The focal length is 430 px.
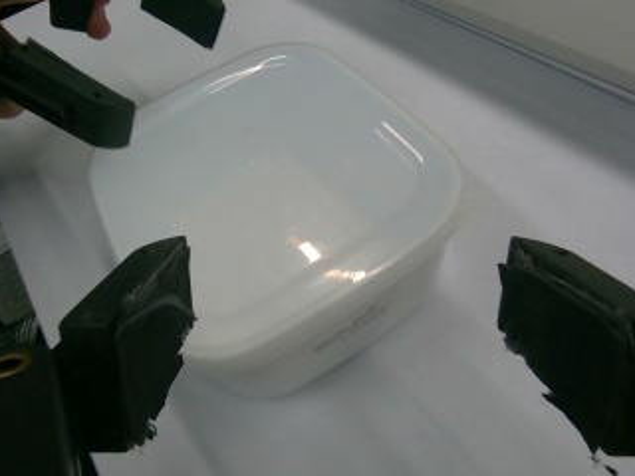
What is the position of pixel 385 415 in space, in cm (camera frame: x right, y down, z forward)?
(2.6, 6.7, 16.4)

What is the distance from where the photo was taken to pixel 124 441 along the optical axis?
65 mm

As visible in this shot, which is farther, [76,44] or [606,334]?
[76,44]

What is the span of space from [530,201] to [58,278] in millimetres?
238

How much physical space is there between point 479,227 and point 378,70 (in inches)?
5.04

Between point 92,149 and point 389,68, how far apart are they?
0.195 metres

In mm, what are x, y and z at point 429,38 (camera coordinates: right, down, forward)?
(72, -129, 279)

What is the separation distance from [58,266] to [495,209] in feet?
0.733

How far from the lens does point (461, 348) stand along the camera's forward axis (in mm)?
173

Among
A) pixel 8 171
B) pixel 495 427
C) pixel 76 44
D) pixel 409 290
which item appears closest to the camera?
pixel 495 427

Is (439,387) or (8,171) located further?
(8,171)

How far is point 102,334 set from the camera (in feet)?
0.198

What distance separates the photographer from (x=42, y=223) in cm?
24.2

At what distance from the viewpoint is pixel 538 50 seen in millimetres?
245

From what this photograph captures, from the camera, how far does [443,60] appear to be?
0.266 m

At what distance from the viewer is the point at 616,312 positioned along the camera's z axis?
0.230 ft

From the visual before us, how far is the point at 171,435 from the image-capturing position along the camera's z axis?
17.2 cm

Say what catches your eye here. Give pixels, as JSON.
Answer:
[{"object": "box", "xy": [286, 193]}]
